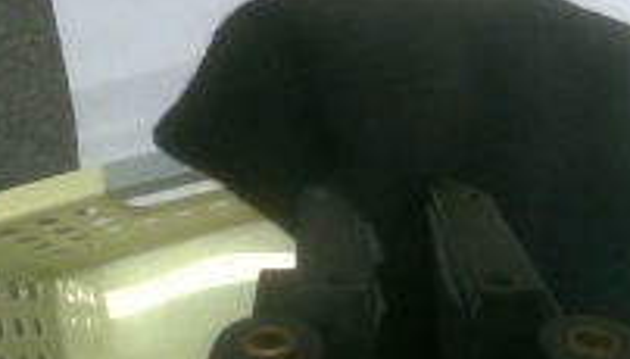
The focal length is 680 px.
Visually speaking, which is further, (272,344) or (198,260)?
(198,260)

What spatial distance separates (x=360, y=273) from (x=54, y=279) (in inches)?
10.23

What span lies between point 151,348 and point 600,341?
266 millimetres

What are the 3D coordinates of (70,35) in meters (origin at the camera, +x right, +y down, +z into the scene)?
(-0.121, -0.071, 0.337)

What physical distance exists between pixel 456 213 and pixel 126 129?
0.26 meters

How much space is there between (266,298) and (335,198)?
0.04 metres

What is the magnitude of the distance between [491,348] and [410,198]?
5.6 centimetres

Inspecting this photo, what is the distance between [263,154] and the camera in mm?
140

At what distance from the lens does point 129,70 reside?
1.095ft

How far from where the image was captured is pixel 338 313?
0.08 m

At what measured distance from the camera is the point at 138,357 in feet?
1.01

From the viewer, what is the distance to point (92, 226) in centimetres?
26.8

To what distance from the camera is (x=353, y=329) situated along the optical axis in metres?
0.08

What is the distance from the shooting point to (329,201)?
0.367 feet

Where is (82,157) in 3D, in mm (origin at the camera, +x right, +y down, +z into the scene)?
(-111, -10, 326)

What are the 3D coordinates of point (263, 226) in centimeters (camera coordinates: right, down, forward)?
(-2.4, 2.2, 31.8)

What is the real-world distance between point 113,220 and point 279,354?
0.694 feet

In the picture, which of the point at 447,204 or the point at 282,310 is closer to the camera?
the point at 282,310

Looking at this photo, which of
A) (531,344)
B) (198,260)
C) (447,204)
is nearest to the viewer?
(531,344)

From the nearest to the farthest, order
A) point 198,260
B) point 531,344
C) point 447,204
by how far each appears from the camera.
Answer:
point 531,344 < point 447,204 < point 198,260

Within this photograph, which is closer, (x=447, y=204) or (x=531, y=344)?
(x=531, y=344)

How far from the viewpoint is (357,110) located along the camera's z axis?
0.470ft

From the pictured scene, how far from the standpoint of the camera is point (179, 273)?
31.5cm
